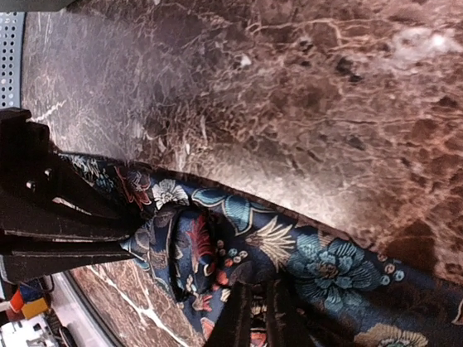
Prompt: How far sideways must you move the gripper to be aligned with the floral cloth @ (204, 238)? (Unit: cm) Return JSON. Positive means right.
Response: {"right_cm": -2.0}

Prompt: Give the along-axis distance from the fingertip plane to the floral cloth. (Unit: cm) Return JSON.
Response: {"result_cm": 1.4}

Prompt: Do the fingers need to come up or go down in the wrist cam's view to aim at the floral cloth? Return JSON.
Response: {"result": "up"}

